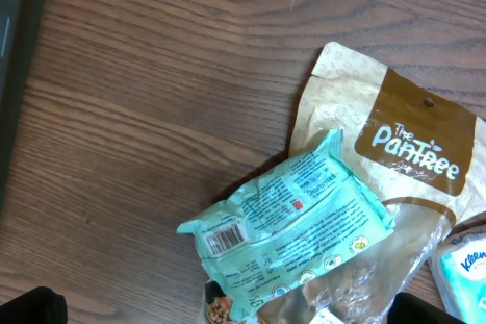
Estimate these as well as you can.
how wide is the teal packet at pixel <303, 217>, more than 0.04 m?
yes
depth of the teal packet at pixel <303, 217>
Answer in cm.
Somewhere near 21.4 cm.
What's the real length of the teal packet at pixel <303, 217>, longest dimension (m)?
Around 0.115 m, longest side.
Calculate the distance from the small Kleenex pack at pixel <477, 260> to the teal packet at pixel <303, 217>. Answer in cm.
Best guess: 12.1 cm.
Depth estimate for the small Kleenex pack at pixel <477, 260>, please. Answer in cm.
The camera is 22.1 cm from the small Kleenex pack at pixel <477, 260>.
